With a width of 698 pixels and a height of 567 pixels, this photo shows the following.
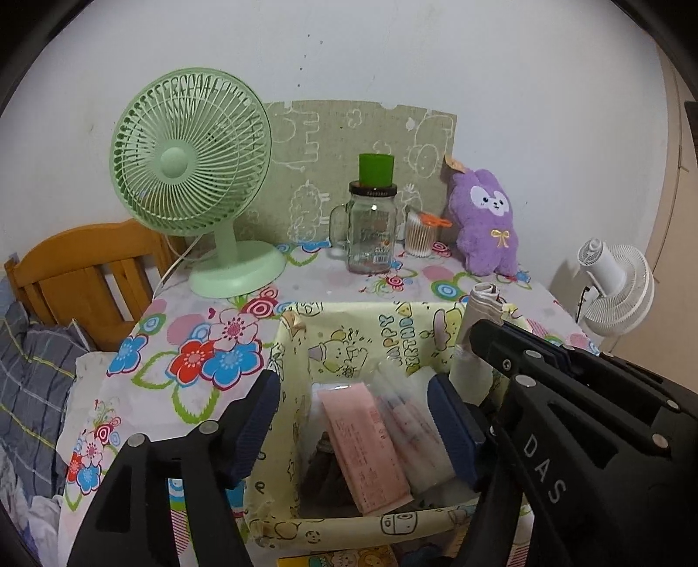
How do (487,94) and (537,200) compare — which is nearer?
(487,94)

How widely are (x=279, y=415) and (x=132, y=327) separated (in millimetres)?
708

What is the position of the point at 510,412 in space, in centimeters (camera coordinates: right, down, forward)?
(4.6, 3.1, 6.3)

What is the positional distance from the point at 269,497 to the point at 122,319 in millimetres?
790

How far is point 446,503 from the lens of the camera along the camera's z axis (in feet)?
0.497

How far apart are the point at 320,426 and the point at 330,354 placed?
2.45 inches

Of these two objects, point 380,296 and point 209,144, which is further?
point 380,296

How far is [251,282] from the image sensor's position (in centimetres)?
38.8

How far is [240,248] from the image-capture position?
1.460 ft

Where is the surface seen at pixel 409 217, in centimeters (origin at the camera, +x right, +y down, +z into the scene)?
(10.6, -16.1, 47.0)

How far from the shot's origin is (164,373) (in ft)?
0.814

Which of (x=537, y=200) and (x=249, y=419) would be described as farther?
(x=537, y=200)

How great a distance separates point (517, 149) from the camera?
441 millimetres

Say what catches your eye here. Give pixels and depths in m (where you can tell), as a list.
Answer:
- clear bag (415, 419)
- purple bunny toy (487, 223): 0.418 m
- pink pack (367, 449): 0.151 m
- glass jar (372, 231)
- yellow cloth box (349, 332): 0.206 m
- green cup (376, 169): 0.345 m

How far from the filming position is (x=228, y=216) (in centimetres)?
29.9

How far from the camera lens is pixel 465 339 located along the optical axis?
0.446ft

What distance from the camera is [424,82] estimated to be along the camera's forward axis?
0.359 meters

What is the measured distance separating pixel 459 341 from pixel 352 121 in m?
0.444
